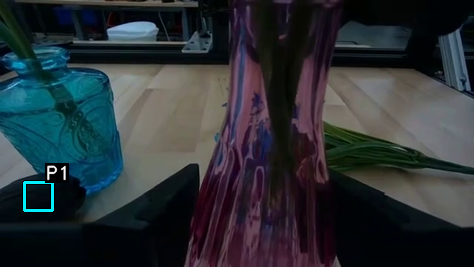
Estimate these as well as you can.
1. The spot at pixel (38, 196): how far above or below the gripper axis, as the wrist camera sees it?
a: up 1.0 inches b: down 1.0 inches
b
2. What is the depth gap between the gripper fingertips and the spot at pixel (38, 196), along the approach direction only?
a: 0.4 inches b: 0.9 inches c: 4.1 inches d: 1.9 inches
b
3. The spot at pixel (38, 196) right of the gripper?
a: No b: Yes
a
